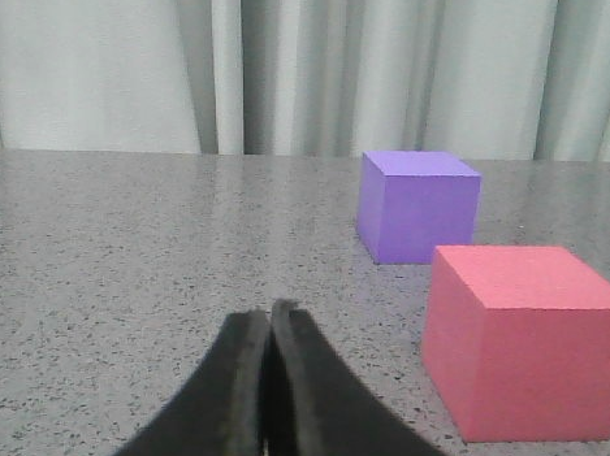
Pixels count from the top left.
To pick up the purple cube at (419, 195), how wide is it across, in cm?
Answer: 7.9 cm
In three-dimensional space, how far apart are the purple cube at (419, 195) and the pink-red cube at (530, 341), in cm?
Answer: 16.7 cm
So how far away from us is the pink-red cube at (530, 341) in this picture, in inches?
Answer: 9.3 in
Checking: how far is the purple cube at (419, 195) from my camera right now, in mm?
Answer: 394 mm
